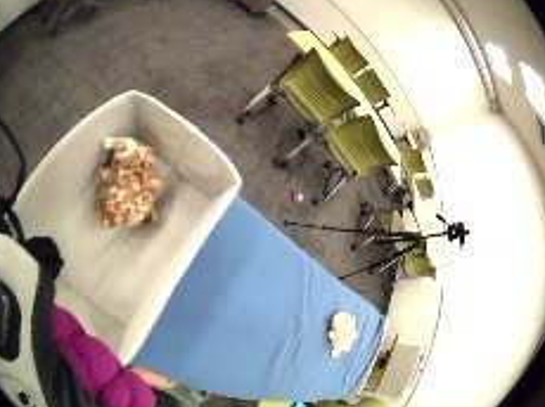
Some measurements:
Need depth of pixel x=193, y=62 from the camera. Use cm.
127cm.
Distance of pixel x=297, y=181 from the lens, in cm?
149cm, roughly.
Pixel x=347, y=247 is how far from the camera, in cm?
About 159cm.
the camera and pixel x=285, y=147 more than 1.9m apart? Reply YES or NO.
NO
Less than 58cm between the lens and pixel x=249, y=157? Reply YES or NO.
NO
